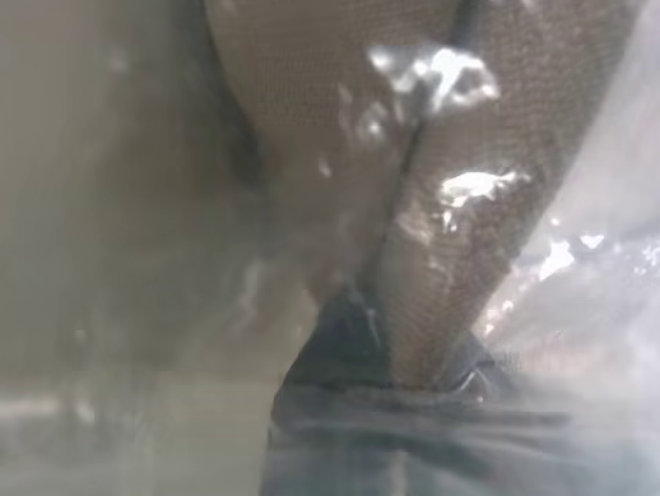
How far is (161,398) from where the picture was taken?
0.136 m

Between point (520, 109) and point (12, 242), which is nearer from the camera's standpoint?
point (520, 109)

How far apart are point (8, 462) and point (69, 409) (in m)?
0.017

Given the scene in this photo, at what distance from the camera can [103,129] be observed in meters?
0.133

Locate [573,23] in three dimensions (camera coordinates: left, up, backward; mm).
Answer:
(-40, 37, -82)

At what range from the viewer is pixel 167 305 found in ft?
0.443

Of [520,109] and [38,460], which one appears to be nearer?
[520,109]

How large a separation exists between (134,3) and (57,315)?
0.271 ft

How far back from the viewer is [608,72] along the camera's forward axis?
8.5cm

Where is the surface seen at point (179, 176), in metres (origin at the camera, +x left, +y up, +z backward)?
(0.040, 0.019, -0.136)

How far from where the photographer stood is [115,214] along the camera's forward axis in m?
0.133

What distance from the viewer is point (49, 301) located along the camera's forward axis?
0.420 feet

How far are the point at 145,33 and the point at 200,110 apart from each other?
0.078 ft

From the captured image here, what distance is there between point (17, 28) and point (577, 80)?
12.9 centimetres

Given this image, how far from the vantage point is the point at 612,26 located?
0.082 metres

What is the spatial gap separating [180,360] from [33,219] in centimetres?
5.2

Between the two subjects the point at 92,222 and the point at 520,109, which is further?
the point at 92,222

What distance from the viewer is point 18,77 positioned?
4.98 inches

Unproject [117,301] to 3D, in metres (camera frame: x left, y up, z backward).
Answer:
(0.056, -0.014, -0.132)

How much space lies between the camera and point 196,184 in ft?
0.445
